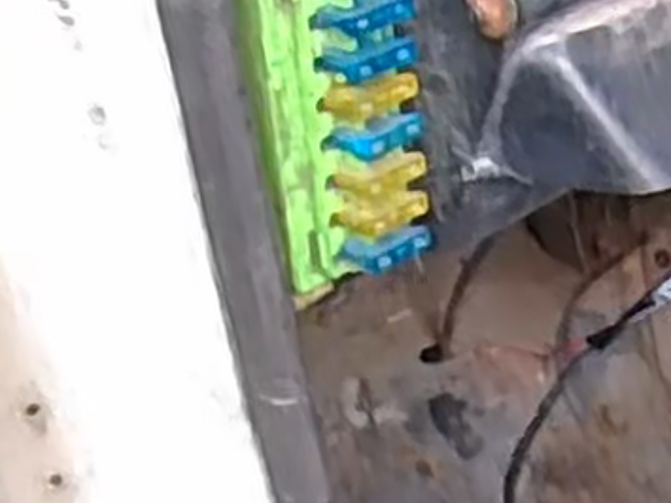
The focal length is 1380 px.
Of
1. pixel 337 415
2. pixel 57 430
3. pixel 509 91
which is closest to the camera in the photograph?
pixel 509 91

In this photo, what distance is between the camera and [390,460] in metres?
0.587

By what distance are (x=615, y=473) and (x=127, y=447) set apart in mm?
316

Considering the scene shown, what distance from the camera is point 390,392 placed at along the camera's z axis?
0.629 m

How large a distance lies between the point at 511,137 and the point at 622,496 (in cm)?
32.5

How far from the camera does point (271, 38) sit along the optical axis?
0.302 meters

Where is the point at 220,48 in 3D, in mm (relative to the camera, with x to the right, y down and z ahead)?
(-24, -42, 286)

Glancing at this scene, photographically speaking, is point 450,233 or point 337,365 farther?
point 337,365

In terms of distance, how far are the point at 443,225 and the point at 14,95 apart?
112mm

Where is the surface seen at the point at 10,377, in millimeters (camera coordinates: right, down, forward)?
(-77, 30, 336)

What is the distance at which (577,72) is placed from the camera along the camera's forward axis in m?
0.311

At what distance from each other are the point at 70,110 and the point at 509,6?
100mm

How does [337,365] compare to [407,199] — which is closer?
[407,199]

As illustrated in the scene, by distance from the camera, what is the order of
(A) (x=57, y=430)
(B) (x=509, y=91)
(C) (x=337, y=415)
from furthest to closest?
(C) (x=337, y=415)
(A) (x=57, y=430)
(B) (x=509, y=91)

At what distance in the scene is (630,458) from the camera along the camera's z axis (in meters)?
0.621

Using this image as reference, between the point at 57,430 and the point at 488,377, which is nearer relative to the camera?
the point at 57,430

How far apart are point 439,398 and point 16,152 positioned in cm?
33.6

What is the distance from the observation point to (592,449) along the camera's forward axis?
2.031 ft

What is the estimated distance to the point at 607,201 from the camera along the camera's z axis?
0.691m

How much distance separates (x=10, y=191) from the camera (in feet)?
1.038

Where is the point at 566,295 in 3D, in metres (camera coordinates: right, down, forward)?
(0.112, 0.022, 0.666)

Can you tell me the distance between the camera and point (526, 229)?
705 millimetres

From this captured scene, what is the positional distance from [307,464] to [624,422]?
1.018ft
